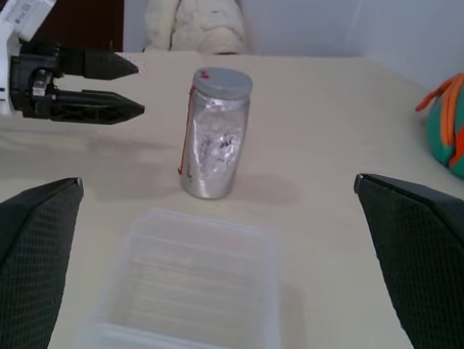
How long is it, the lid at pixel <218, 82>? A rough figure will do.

5 cm

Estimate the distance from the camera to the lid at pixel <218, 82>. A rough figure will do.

34 cm

